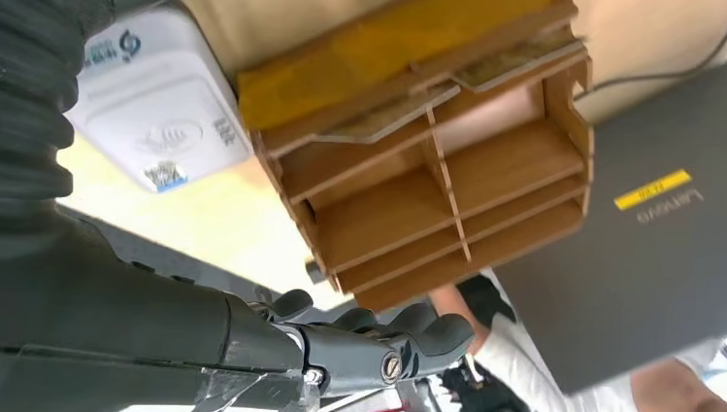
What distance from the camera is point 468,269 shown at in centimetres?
32.7

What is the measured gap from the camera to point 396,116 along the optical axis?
0.210 metres

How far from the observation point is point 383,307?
325 mm

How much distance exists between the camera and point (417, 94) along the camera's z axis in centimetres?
22.6

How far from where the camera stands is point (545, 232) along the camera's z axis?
32.7cm

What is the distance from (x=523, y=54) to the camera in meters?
0.208

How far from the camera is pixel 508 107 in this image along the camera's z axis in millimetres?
307
